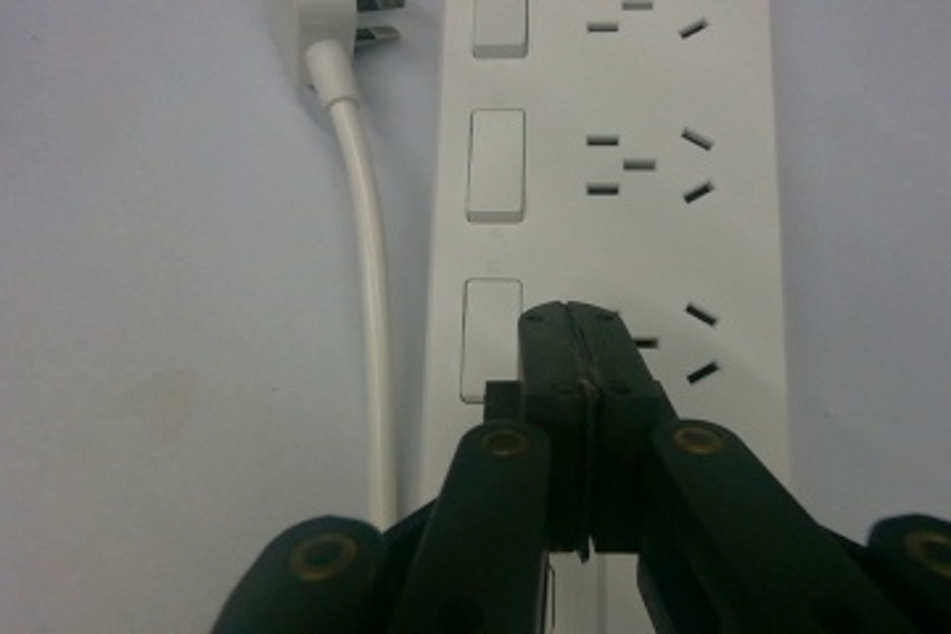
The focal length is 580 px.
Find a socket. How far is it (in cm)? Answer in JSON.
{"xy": [624, 223], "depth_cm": 14.0}
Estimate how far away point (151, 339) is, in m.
0.17
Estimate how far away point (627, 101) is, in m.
0.14
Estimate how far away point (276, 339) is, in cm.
16.8
